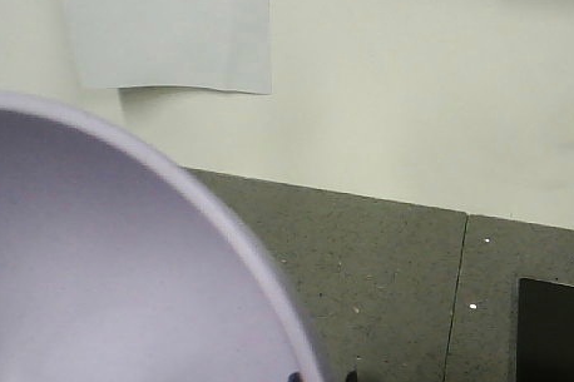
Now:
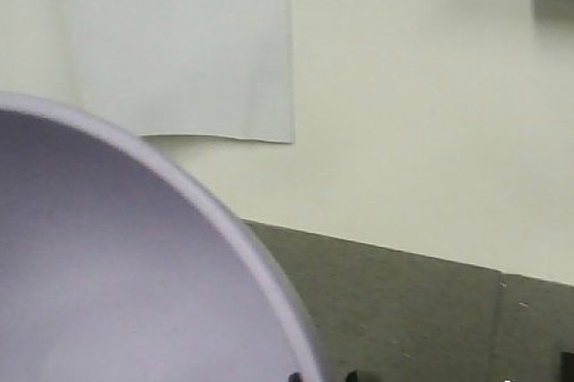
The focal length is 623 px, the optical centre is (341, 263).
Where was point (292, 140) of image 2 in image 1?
[270, 91]
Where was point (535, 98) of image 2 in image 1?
[490, 45]
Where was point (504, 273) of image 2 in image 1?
[469, 214]
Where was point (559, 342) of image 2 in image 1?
[518, 271]
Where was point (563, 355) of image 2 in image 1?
[521, 280]
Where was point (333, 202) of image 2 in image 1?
[309, 153]
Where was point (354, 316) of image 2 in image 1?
[331, 255]
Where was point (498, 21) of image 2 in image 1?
out of view
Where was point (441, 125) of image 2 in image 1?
[406, 74]
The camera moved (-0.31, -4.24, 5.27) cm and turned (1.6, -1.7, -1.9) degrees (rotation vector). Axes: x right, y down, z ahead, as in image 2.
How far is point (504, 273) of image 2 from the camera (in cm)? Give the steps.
Match in image 1: (469, 214)
Lens distortion: small
Corrected for the turn = (469, 214) rotated by (-1.6, 1.7, 1.9) degrees = (489, 236)
Shift in y = 236 - 273 = -37 px
Pixels from centre = 236 - 263 = -27 px
Depth = (focal length · move down - pixels from centre · move ahead) / shift = (623 · (-4.24) - (-27) · 5.27) / (-37) = (-2641.52 - (-142.29)) / (-37) = -2499.23 / (-37) = 67.5 cm
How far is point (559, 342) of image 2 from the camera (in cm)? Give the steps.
Match in image 1: (518, 271)
Lens distortion: small
Corrected for the turn = (518, 271) rotated by (-1.6, 1.7, 1.9) degrees = (538, 295)
Shift in y = 295 - 342 = -47 px
Pixels from centre = 295 - 263 = 32 px
Depth = (focal length · move down - pixels from centre · move ahead) / shift = (623 · (-4.24) - 32 · 5.27) / (-47) = (-2641.52 - 168.64) / (-47) = -2810.16 / (-47) = 59.8 cm
